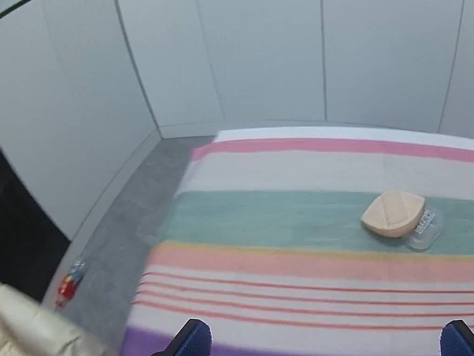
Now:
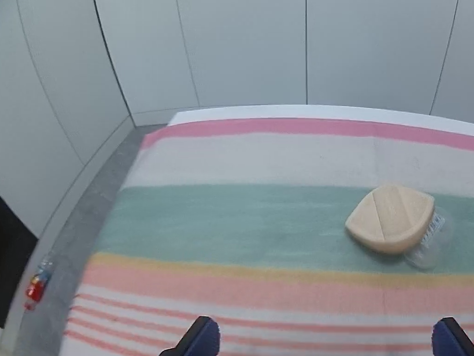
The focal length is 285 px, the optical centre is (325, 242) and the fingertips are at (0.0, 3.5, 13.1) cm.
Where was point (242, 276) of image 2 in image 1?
[286, 255]
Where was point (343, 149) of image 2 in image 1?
[359, 164]
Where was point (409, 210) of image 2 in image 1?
[407, 207]
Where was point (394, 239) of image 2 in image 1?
[395, 226]
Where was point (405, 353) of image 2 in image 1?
[404, 308]
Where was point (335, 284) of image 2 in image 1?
[354, 260]
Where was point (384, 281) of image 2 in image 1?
[389, 257]
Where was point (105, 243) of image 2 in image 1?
[172, 233]
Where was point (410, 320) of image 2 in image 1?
[409, 285]
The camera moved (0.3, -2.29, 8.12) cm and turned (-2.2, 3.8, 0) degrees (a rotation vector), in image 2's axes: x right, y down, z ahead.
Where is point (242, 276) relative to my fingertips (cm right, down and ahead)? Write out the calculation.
Same point in image 1: (286, 255)
Lens distortion: small
With the camera's turn undone = (286, 255) rotated by (2.2, -3.8, 0) degrees = (267, 244)
Parallax in y = 244 - 276 = -32 px
Pixels from centre = 244 - 242 = 2 px
Depth = (focal length * move down - pixels from centre * move ahead) / parallax = (285 * (-2.29) - 2 * 8.12) / (-32) = (-652.65 - 16.24) / (-32) = -668.89 / (-32) = 20.9 cm
Right of the camera ~ -6.3 cm
Down from the camera ~ 2.6 cm
From the fingertips = (right, down, depth) - fingertips = (-6.3, 2.6, 20.9) - (0.0, 3.5, 13.1) = (-6.3, -0.9, 7.8) cm
Would the fingertips close on that exact spot? no
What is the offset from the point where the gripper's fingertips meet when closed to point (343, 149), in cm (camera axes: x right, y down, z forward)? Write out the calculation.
Same point in image 1: (359, 164)
Lens distortion: small
With the camera's turn undone = (359, 164) rotated by (2.2, -3.8, 0) degrees = (340, 153)
Parallax in y = 153 - 149 = 4 px, too small to triangulate
Depth by eye ~ 28.5 cm
Right of the camera ~ 1.8 cm
Down from the camera ~ -9.6 cm
From the fingertips = (right, down, depth) - fingertips = (1.8, -9.6, 28.5) - (0.0, 3.5, 13.1) = (1.8, -13.1, 15.4) cm
Would the fingertips close on that exact spot? no
